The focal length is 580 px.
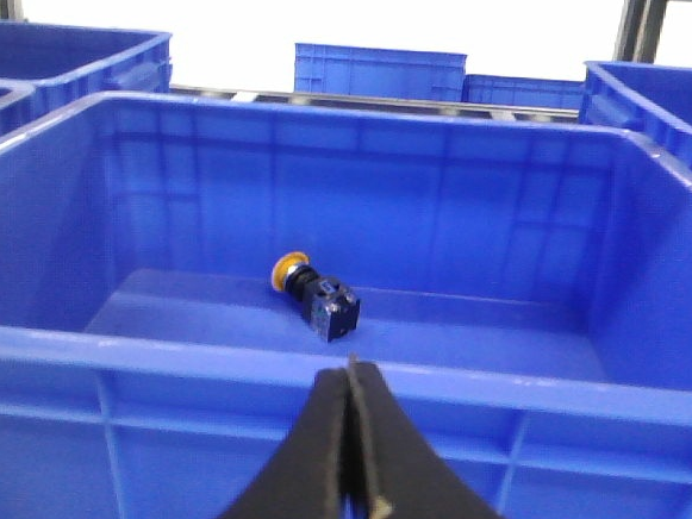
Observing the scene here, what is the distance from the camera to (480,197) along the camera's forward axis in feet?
1.574

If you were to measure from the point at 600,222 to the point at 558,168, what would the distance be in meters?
0.056

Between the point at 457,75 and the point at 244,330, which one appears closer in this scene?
the point at 244,330

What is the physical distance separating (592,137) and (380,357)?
23.3 centimetres

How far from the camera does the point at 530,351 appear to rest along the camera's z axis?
46.6 cm

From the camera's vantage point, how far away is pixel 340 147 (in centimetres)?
46.8

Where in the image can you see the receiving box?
[316,363]

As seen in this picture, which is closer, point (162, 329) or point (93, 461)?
point (93, 461)

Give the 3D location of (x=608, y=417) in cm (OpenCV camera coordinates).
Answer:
(7.9, 4.7, 18.0)

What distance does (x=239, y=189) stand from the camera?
49.1cm

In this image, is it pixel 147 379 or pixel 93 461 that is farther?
pixel 93 461

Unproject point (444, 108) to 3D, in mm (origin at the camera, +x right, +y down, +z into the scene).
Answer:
(192, -292, 1139)

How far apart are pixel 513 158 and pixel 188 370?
35.2 cm

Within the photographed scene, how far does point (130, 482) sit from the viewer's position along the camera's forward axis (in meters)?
0.217

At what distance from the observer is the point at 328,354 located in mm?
449

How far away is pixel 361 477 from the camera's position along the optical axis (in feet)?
0.286

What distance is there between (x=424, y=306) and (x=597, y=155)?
0.600 feet

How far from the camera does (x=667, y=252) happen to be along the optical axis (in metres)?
0.372
